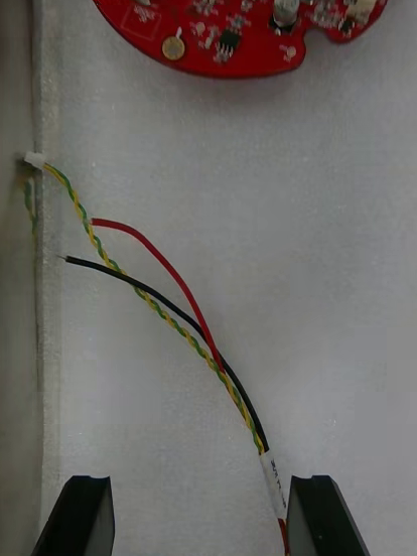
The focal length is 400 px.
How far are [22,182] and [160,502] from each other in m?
0.122

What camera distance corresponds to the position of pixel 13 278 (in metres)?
0.130

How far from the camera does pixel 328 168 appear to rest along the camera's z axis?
0.120 metres

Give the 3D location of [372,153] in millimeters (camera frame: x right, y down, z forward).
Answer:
(48, -36, 118)

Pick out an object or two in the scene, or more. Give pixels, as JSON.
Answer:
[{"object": "cable", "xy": [169, 315]}]

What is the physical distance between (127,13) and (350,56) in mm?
63

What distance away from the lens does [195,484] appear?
5.44 inches

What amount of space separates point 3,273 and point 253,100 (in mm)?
95

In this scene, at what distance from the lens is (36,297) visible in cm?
13.9

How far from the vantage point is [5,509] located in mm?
131

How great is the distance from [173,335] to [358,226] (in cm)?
6.8

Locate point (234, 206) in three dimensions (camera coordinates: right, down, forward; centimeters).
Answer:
(0.8, -2.2, 12.6)

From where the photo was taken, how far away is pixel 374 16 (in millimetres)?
104

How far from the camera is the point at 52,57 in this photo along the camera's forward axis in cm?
12.9

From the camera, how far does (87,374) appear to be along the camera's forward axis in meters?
0.140
